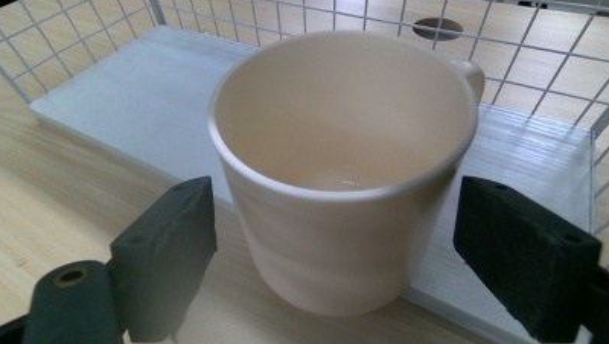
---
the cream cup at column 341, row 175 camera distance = 18.0 cm
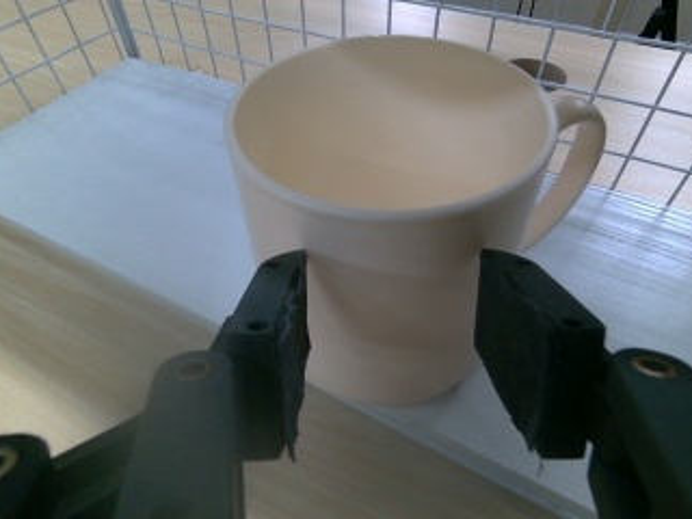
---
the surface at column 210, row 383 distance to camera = 6.5 cm
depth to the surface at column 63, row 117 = 29.3 cm
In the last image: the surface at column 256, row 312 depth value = 7.7 cm
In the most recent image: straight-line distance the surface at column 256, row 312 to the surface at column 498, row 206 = 5.1 cm
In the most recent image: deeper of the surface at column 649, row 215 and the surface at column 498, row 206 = the surface at column 649, row 215
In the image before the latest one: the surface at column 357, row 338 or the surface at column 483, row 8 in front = the surface at column 357, row 338
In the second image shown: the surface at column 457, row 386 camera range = 16.5 cm
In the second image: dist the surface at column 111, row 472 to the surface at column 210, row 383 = 1.8 cm
